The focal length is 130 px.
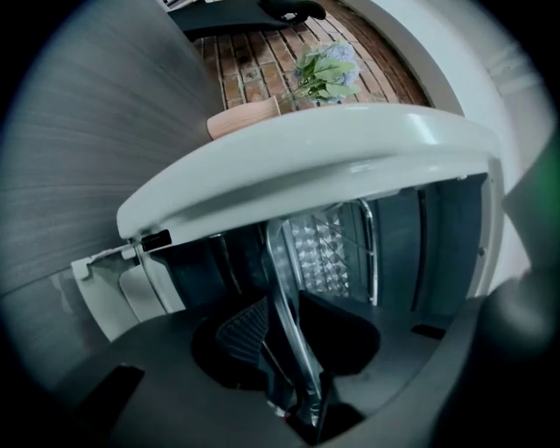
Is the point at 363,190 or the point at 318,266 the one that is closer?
the point at 363,190

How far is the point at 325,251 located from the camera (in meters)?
0.277

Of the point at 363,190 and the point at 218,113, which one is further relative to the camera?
the point at 218,113

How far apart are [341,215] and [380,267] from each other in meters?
0.134

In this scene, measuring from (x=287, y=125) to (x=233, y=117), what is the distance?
23.9 cm

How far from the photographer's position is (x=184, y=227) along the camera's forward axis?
0.146 ft

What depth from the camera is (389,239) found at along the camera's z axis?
0.691 feet

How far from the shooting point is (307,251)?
0.278 m

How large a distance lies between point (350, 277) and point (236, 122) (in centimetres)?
38.3

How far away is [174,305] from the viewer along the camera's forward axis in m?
0.056

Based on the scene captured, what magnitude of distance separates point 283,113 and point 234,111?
0.505 ft

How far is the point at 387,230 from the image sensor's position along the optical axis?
8.26 inches

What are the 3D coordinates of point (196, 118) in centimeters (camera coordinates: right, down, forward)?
(-13.6, -17.2, 15.5)

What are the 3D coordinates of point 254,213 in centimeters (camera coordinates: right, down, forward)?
(-0.9, -0.4, 4.3)

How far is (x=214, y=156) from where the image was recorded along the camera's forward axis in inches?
1.32

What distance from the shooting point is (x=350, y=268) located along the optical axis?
26.2 centimetres

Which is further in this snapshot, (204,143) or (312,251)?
(312,251)
